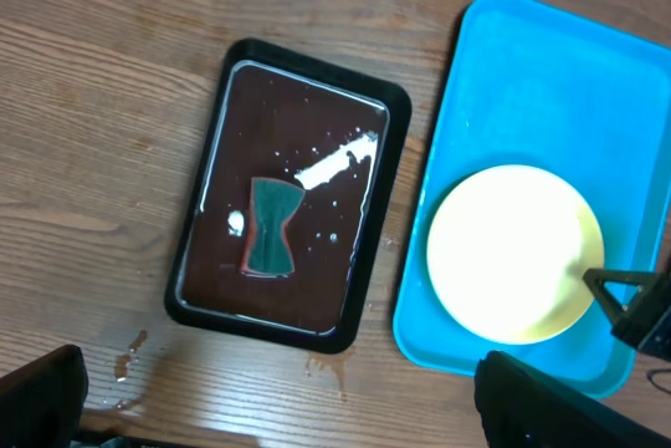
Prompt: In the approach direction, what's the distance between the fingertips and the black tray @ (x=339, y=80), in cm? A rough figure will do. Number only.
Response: 36

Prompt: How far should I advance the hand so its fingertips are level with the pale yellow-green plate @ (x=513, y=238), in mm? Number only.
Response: 330

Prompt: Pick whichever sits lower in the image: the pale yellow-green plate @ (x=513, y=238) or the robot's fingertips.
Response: the robot's fingertips

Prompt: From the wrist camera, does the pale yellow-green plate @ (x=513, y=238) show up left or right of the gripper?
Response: right

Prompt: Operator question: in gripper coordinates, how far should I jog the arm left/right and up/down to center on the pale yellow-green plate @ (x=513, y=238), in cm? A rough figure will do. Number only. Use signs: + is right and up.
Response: (26, -14)

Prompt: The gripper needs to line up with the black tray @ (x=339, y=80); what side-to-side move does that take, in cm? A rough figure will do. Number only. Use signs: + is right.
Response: 6

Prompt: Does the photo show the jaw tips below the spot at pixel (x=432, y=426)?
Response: no

